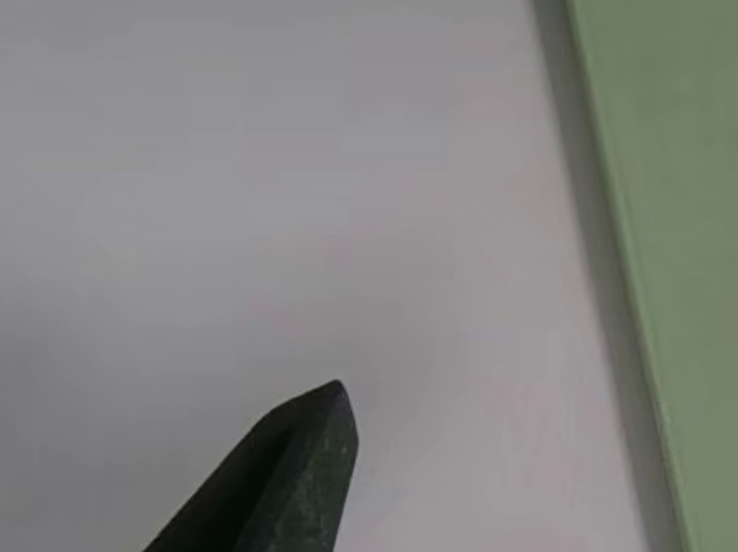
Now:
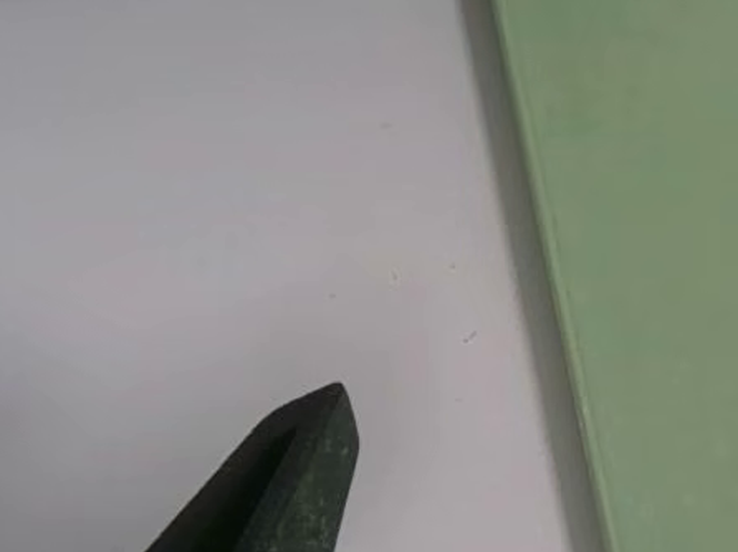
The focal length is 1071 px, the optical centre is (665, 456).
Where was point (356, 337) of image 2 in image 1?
[420, 325]
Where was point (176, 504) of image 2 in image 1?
hidden
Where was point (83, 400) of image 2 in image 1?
[143, 398]
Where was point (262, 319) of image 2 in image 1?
[323, 308]
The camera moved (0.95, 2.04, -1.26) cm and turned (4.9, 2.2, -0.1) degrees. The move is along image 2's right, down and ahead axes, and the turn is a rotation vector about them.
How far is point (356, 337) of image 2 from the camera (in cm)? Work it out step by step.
Same point in image 1: (420, 325)
Lens distortion: small
With the camera's turn undone = (420, 325) rotated by (-4.9, -2.2, 0.1) degrees = (378, 416)
Parallax in y = 416 − 337 = 79 px
Pixels from centre = 416 − 456 = -40 px
Depth = (focal length × move down − pixels from centre × move ahead) / parallax = (1071 × 2.04 − (-40) × (-1.26)) / 79 = (2184.84 − 50.4) / 79 = 2134.44 / 79 = 27.0 cm
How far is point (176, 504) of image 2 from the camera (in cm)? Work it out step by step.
Same point in image 1: hidden, so can't triangulate
Depth by eye ≈ 25.7 cm
